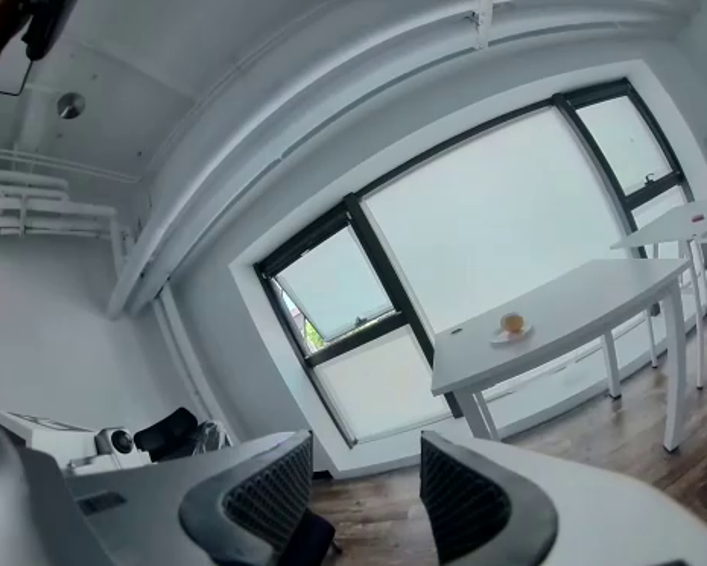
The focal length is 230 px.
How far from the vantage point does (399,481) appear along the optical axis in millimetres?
1058

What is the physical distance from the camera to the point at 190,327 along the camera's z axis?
1.710 meters

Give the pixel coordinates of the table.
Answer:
(589, 305)

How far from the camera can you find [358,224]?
1462mm

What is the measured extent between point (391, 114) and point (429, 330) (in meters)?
1.271

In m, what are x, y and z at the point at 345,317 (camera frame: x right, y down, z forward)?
(-0.058, 0.258, 1.719)

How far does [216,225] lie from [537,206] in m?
2.042

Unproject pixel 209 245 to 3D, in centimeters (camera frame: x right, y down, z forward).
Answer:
(-106.3, -29.7, 156.1)

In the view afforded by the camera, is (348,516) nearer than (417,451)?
Yes

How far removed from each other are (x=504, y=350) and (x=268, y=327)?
1.430 metres

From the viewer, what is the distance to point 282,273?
5.886ft

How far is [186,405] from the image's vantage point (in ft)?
4.892

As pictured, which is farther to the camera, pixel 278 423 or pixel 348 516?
pixel 278 423

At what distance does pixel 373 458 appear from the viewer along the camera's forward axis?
1303mm

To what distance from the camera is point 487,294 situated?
1302mm

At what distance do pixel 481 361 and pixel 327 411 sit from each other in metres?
1.408

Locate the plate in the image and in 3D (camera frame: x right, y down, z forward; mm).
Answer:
(494,337), at (458, 165, 652)

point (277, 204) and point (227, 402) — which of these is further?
point (227, 402)

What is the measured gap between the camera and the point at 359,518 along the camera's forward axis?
0.876 m
